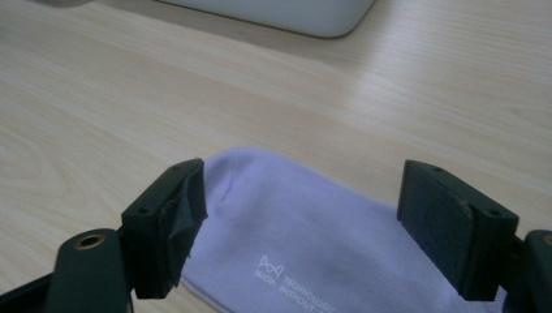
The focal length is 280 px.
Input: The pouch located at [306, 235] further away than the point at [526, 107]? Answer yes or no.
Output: No
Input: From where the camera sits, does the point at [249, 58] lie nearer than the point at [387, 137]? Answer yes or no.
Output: No
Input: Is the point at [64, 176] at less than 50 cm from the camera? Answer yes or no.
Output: Yes
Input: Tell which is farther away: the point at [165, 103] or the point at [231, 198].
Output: The point at [165, 103]
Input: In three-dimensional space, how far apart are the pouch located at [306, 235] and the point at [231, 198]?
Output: About 5.0 cm
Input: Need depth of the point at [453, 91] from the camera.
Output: About 20.0 cm
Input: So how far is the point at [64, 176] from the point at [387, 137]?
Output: About 22.1 cm
